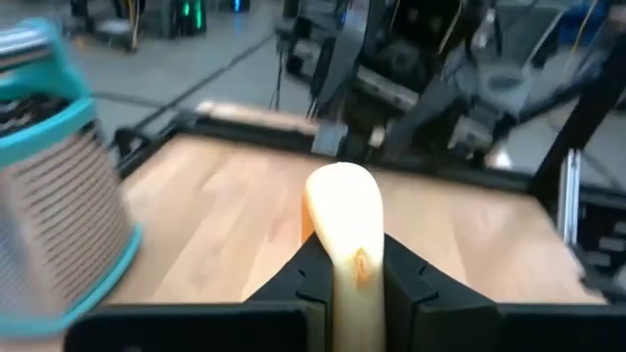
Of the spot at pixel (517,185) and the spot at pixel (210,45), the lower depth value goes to the spot at pixel (517,185).
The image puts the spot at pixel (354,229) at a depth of 9 cm.
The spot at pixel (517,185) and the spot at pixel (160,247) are 63 cm apart.
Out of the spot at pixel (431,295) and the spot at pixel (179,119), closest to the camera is the spot at pixel (431,295).
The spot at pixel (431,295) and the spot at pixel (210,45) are 477 cm apart.
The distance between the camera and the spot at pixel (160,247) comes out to 41 cm.
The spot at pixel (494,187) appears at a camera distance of 61 cm.
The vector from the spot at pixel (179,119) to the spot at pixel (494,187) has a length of 64 cm.
